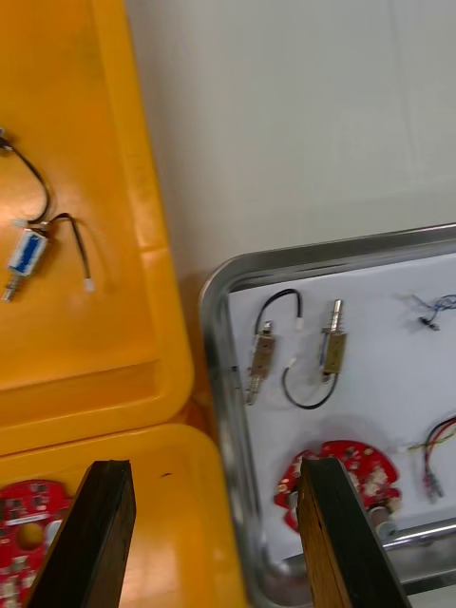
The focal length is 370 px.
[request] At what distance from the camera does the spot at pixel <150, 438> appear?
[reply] Approximately 20.3 centimetres.
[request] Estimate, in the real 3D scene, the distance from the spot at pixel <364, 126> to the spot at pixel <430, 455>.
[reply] Approximately 25.9 centimetres.
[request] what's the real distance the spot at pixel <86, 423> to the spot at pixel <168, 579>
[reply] Approximately 16.5 centimetres.
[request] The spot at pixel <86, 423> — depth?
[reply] Approximately 20.0 centimetres.
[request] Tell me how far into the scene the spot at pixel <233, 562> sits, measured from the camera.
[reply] Approximately 21.4 centimetres.
